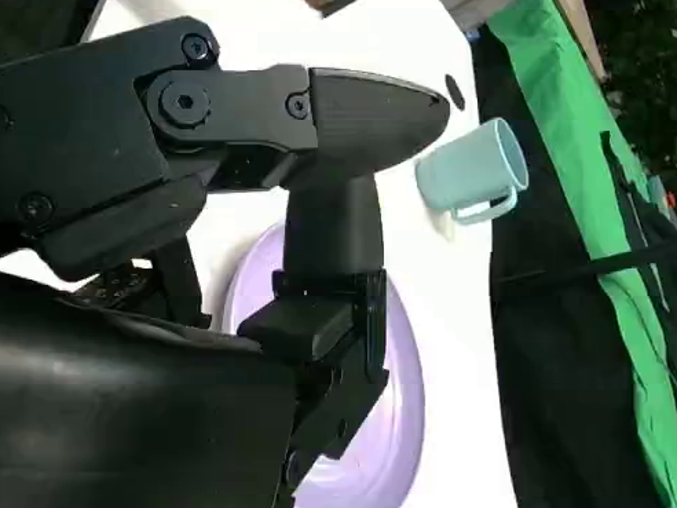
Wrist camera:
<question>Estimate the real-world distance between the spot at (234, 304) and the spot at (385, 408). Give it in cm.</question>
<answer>Roughly 13 centimetres.</answer>
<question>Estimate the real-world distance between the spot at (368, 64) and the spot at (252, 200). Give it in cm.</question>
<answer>Roughly 26 centimetres.</answer>
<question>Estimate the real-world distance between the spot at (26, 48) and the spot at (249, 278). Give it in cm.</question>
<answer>Roughly 85 centimetres.</answer>
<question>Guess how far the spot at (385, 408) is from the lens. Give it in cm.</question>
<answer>I'd estimate 35 centimetres.</answer>
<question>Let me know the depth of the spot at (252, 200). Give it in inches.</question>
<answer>The camera is 13 inches from the spot at (252, 200).</answer>
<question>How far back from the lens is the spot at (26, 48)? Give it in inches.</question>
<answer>I'd say 35 inches.</answer>
